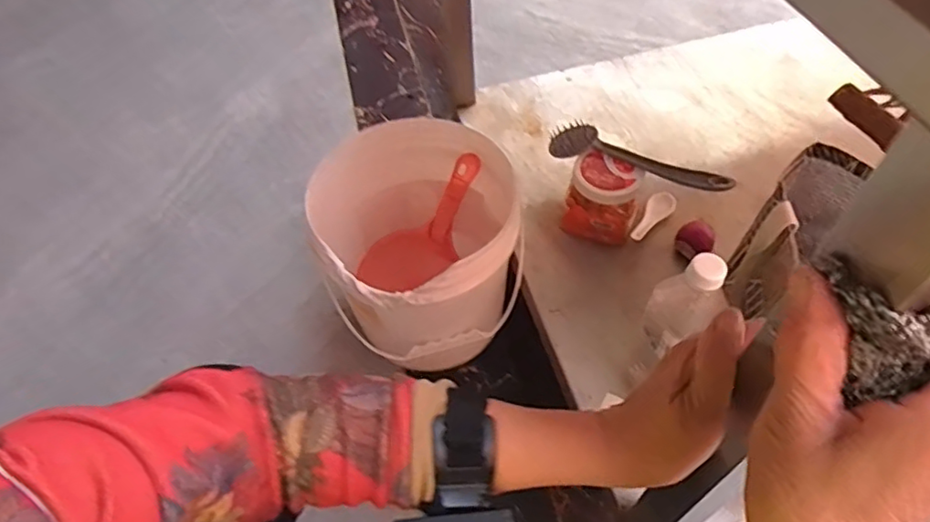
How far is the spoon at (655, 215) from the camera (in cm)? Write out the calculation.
Opposite edges: (629, 236), (675, 197)
Physical size across the view ≈ 8.4 cm
Size in the image = √((675 - 629)² + (236 - 197)²) = 60 px
Focal length ≈ 590 px
Distance from the camera = focal length · physical size / size in the image = 590 · 8.4 / 60 = 82.6 cm
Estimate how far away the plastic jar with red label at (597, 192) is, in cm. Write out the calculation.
Opposite edges: (612, 158), (592, 241)
Physical size across the view ≈ 11.5 cm
Size in the image = √((612 - 592)² + (241 - 158)²) = 85 px
Distance from the camera = focal length · physical size / size in the image = 590 · 11.5 / 85 = 79.8 cm
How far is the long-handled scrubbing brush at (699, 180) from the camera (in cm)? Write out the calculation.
Opposite edges: (549, 139), (735, 181)
Physical size across the view ≈ 24.9 cm
Size in the image = √((735 - 549)² + (181 - 139)²) = 191 px
Distance from the camera = focal length · physical size / size in the image = 590 · 24.9 / 191 = 76.9 cm
